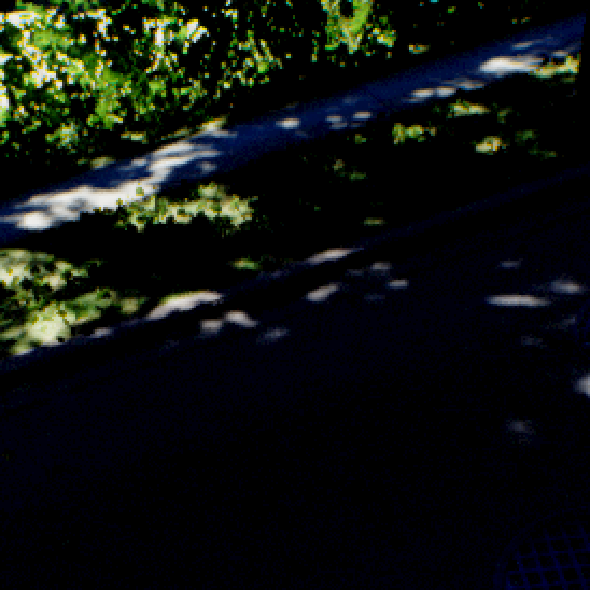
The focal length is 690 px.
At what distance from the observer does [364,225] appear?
614cm

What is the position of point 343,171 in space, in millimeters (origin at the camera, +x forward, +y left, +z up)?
(6996, -416, 1074)

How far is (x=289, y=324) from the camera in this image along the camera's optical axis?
534 centimetres

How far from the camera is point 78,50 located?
7.66m

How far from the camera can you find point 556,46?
28.6 ft

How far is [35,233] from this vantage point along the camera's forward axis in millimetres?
6955

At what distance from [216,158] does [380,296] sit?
10.0ft

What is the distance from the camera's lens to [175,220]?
6.68m

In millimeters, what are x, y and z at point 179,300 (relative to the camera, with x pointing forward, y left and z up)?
(5598, 941, -79)

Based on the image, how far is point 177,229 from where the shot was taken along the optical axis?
645 cm

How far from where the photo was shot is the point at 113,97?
32.6ft

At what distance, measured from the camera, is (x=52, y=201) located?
24.6 feet

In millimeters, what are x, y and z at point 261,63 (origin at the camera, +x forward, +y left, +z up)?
(9337, 473, 2701)
